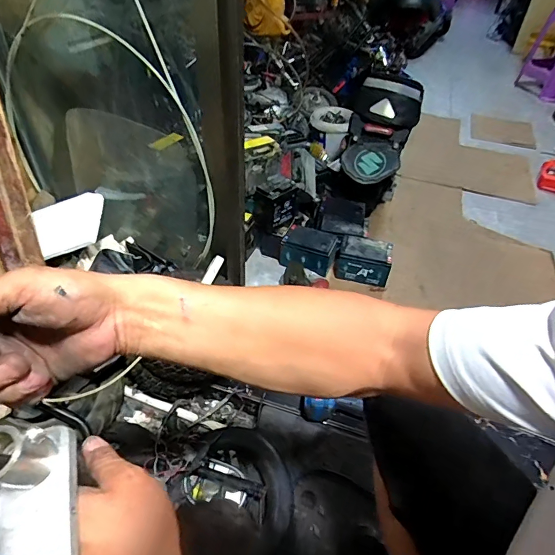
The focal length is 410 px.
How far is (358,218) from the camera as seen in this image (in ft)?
4.352

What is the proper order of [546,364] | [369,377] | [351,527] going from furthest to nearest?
[351,527], [369,377], [546,364]

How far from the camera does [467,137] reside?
6.891 feet

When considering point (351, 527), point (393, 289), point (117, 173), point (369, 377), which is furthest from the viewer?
point (393, 289)

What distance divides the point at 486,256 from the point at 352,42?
1461 millimetres

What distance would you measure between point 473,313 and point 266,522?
2.100ft

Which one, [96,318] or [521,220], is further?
[521,220]

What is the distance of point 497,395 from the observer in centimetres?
29.5

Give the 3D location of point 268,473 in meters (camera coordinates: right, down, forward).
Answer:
(-0.018, 0.396, 0.827)

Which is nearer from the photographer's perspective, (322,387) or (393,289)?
(322,387)

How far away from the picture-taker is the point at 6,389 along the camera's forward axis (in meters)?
0.278

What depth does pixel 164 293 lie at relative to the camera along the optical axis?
34.4 centimetres

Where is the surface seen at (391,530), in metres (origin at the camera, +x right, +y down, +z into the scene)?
(0.153, 0.338, 0.547)

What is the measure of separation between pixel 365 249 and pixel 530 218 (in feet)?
2.740

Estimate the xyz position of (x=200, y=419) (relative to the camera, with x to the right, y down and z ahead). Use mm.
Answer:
(-179, 330, 948)

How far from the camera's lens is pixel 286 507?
76.9 centimetres

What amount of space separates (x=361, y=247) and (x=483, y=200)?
75.8 cm

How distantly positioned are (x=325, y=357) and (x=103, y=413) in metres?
0.715

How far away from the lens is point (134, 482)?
0.303 metres

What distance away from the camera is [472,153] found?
1.996 m

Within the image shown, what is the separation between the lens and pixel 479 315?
335mm

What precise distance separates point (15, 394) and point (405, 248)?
3.880 ft

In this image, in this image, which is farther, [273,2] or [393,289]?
[273,2]
